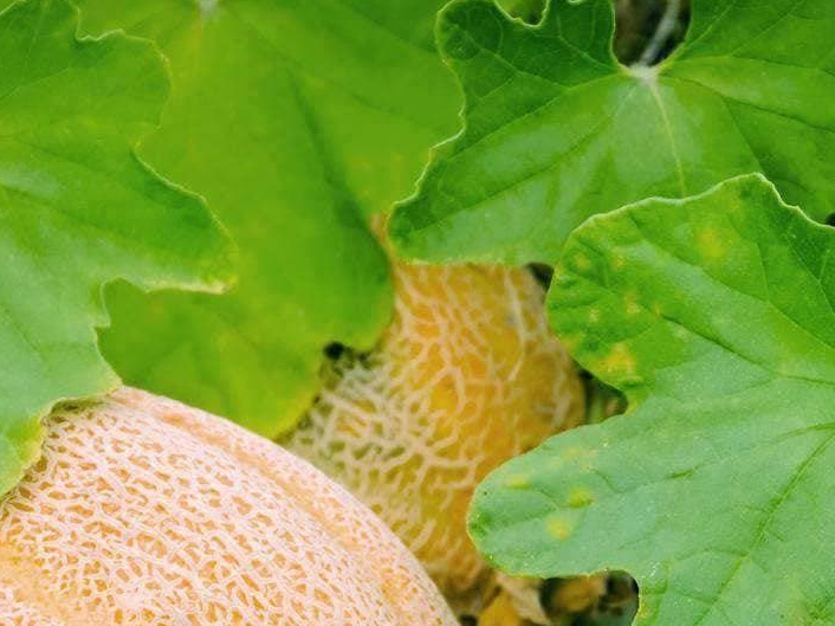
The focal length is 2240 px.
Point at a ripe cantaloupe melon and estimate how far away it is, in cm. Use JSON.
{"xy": [444, 408], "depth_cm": 47.7}
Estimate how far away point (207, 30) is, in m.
0.464
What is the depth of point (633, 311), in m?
0.415
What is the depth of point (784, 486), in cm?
40.4
